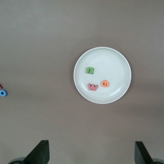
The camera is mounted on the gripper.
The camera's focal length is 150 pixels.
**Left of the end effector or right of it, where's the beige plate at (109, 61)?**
right

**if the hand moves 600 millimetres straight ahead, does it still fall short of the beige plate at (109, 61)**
no

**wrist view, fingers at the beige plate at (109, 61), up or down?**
up

